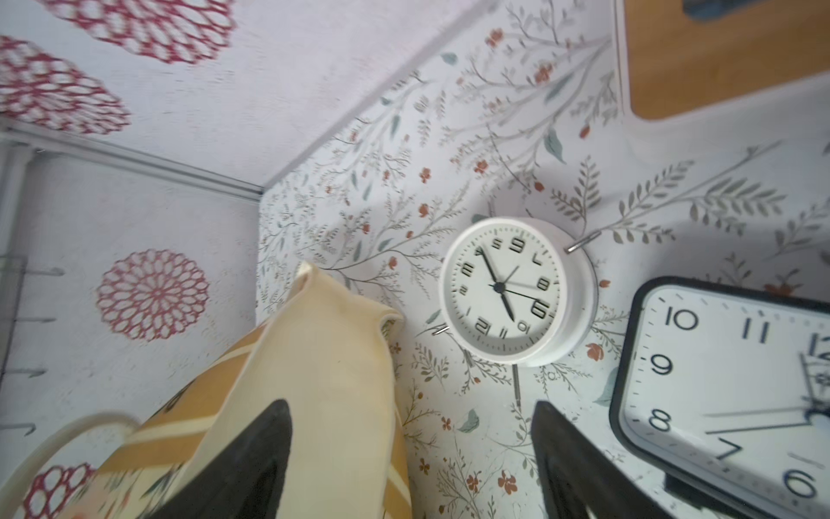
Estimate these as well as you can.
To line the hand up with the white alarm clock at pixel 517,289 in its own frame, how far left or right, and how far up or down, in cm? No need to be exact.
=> 8 cm to the right / 3 cm down
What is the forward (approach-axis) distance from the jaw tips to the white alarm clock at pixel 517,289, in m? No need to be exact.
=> around 0.12 m
